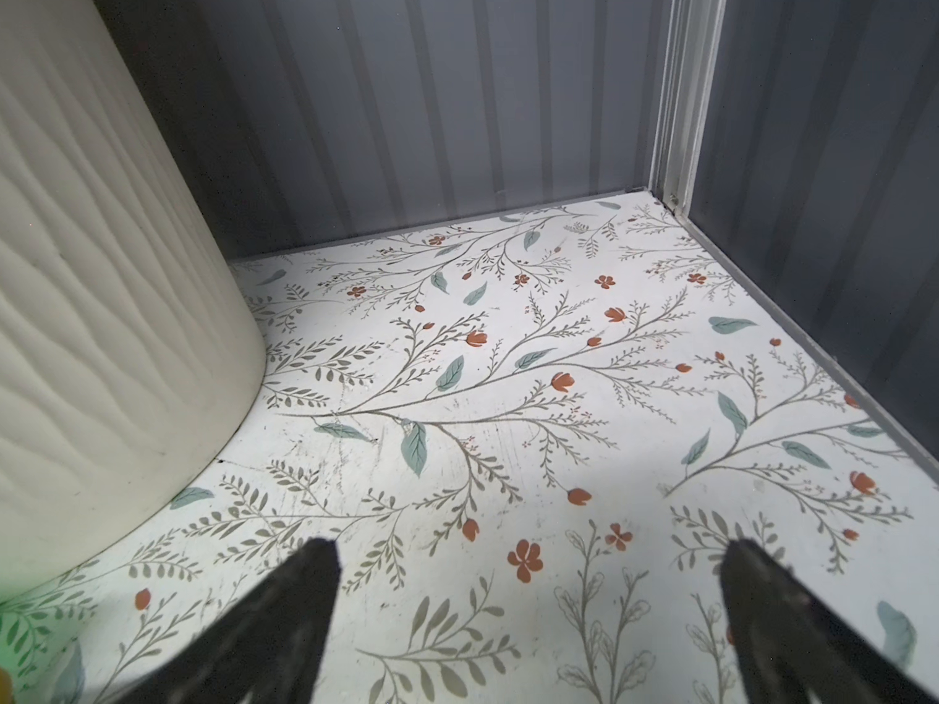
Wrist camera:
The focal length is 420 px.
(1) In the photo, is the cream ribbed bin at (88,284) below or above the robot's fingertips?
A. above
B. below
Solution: A. above
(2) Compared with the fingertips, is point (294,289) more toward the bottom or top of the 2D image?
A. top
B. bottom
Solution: A. top
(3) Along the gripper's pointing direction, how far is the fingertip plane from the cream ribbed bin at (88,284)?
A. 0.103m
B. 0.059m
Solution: A. 0.103m
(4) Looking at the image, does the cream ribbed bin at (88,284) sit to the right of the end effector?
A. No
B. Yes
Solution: A. No
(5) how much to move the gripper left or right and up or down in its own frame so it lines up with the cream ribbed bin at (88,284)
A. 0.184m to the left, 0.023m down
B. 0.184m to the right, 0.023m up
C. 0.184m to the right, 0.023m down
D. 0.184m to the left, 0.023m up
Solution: D. 0.184m to the left, 0.023m up
